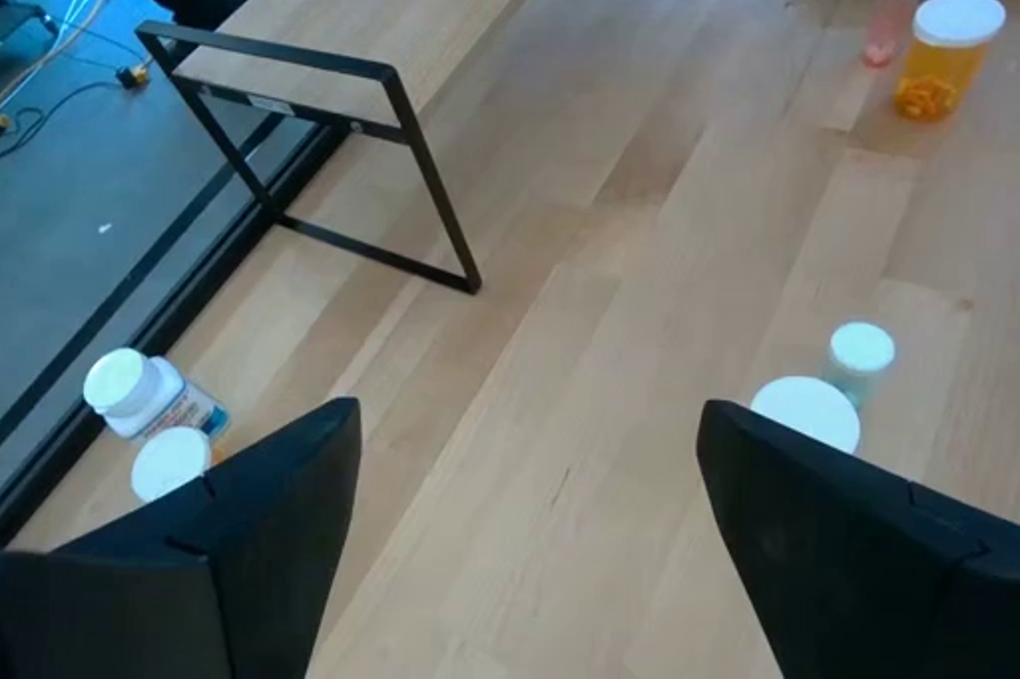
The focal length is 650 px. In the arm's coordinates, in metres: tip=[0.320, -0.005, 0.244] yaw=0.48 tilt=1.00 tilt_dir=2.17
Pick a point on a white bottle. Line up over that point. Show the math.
White bottle: pixel (138, 391)
Spot straight below the gripper: (593, 671)
Error right in the image ≈ -0.245 m
Error up in the image ≈ 0.144 m
Image right, in the arm's axes = (cos(yaw), sin(yaw)) = (cos(0.48), sin(0.48)) = (0.887, 0.462)
Image up, in the arm's axes = (-sin(yaw), cos(yaw)) = (-0.462, 0.887)
Move = error right × image right + error up × image up = -0.245 × (0.887, 0.462) + 0.144 × (-0.462, 0.887) = (-0.284, 0.015) m
New position = tip + move = (0.320, -0.005) + (-0.284, 0.015) = (0.036, 0.010) m
Distance to move = √((-0.284)² + 0.015²) = 0.284 m
Lined up before the move (within 0.02 m)? 0.284 ≥ 0.02, so no
